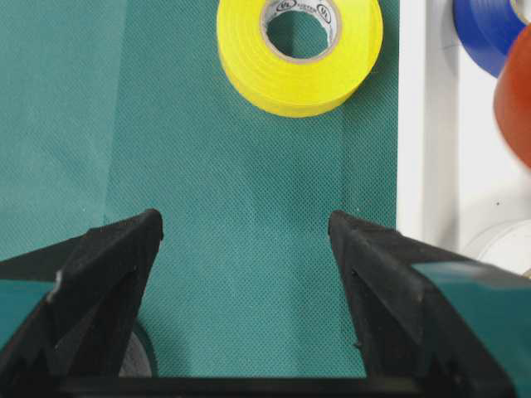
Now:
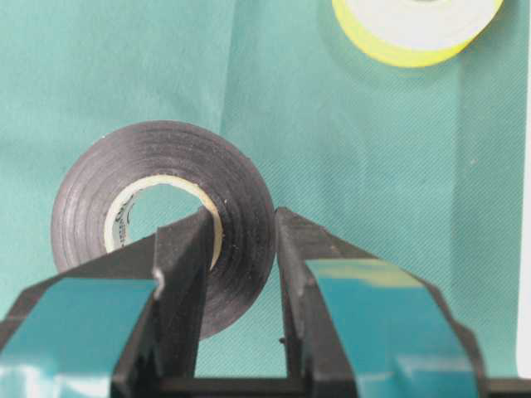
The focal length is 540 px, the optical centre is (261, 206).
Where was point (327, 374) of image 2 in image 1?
on the gripper
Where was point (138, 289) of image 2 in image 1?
on the gripper
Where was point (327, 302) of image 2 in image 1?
on the gripper
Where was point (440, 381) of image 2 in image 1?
on the gripper
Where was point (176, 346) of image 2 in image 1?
on the gripper
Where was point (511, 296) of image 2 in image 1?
hidden
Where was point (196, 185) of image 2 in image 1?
moved
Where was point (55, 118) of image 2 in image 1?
out of view
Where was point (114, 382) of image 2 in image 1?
on the gripper
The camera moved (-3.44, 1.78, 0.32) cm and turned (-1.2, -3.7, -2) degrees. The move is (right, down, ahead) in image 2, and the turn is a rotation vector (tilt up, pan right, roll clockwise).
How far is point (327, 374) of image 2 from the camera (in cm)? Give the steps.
In image 1: it moves with the camera, so can't triangulate
Depth ≈ 7.8 cm
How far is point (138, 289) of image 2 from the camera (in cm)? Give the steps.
In image 1: it moves with the camera, so can't triangulate
Depth ≈ 8.9 cm
